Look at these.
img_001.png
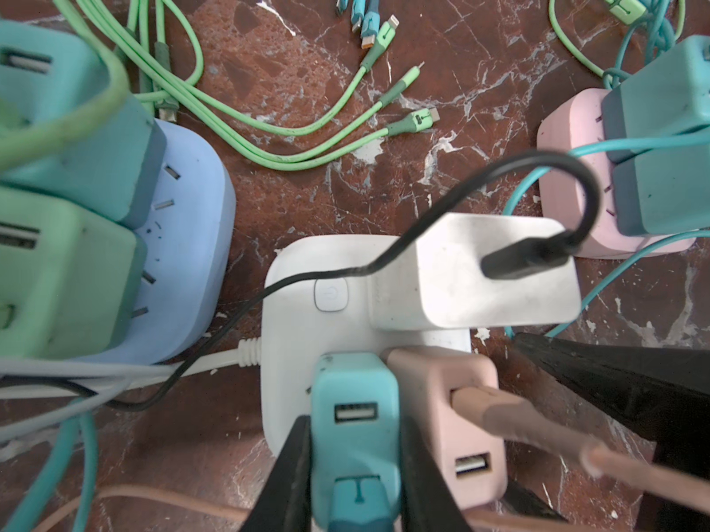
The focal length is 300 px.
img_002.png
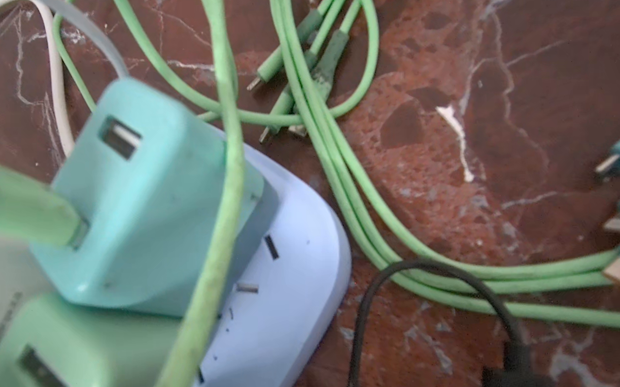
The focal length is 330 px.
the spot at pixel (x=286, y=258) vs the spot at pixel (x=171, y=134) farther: the spot at pixel (x=286, y=258)
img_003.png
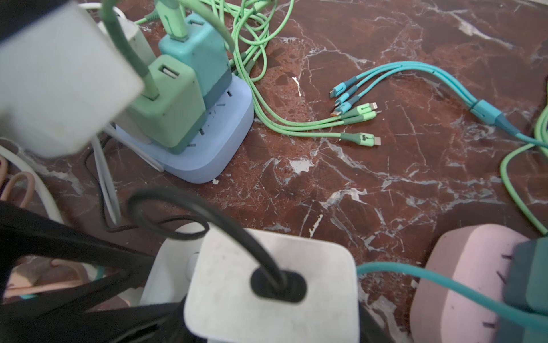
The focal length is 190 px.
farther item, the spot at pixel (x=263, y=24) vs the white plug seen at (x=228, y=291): the spot at pixel (x=263, y=24)
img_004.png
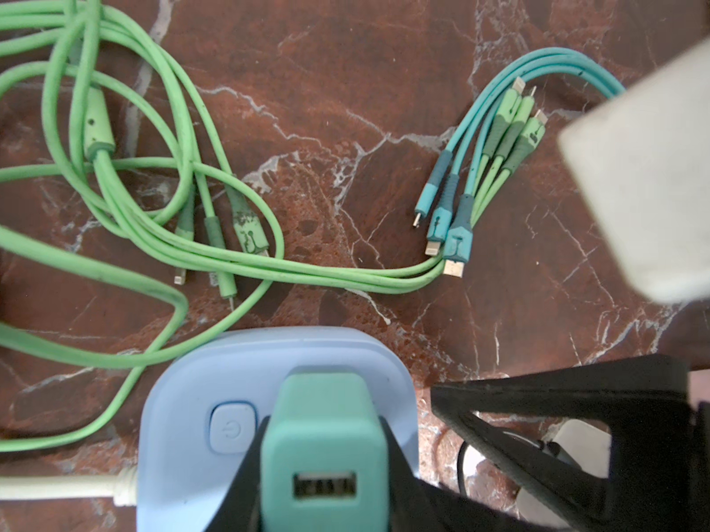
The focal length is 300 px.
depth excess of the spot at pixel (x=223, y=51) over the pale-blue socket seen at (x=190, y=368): 3 cm
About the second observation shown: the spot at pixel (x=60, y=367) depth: 5 cm
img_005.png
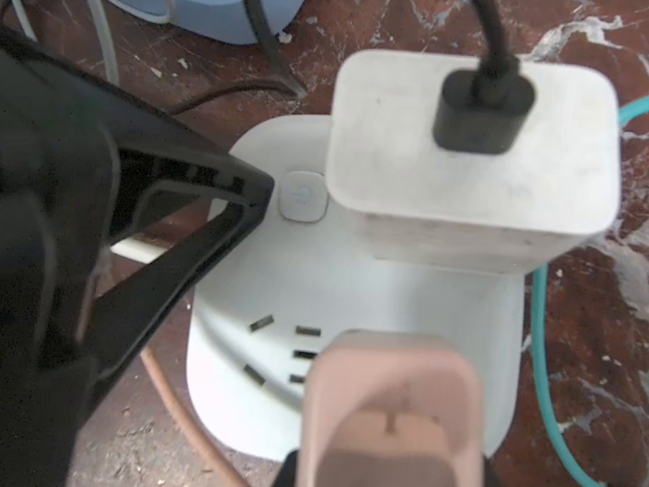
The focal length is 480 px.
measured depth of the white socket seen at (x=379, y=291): 14 cm
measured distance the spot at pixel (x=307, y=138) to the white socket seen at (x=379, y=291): 5 cm
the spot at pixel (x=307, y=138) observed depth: 15 cm
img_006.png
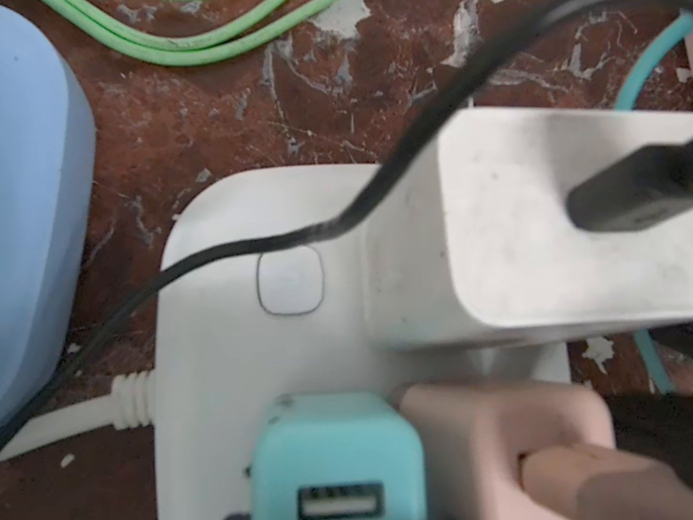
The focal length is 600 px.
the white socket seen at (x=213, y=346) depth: 13 cm
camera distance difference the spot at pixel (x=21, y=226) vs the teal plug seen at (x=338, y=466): 5 cm
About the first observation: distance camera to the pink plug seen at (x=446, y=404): 9 cm
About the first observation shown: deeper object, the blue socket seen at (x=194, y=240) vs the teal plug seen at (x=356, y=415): the blue socket
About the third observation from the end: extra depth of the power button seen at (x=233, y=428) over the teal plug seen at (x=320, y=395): 2 cm
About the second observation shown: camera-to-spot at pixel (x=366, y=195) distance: 13 cm
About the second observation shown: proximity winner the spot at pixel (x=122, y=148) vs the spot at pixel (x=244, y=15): the spot at pixel (x=122, y=148)
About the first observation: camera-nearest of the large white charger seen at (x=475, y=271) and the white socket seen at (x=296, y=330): the large white charger
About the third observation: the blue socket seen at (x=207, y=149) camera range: 15 cm
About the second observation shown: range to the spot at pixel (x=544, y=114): 12 cm
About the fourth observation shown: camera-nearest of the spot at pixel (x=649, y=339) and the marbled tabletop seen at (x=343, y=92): the marbled tabletop seen at (x=343, y=92)
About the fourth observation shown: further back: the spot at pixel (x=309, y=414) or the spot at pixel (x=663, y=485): the spot at pixel (x=663, y=485)
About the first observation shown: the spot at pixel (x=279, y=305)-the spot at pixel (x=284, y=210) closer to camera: the spot at pixel (x=279, y=305)
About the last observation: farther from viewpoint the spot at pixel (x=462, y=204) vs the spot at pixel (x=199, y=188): the spot at pixel (x=199, y=188)
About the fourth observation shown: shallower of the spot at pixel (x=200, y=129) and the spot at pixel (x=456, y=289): the spot at pixel (x=200, y=129)
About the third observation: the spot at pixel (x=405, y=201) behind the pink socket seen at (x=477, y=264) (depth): 5 cm
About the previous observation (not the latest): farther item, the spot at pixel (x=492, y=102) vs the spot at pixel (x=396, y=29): the spot at pixel (x=396, y=29)
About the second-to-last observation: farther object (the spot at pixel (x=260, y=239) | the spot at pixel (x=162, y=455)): the spot at pixel (x=162, y=455)
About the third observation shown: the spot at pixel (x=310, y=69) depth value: 22 cm
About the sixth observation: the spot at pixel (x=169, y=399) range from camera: 13 cm
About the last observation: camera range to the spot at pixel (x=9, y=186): 13 cm
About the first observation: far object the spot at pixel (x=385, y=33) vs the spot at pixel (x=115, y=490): the spot at pixel (x=385, y=33)
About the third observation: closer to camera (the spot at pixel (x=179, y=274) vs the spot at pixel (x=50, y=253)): the spot at pixel (x=50, y=253)
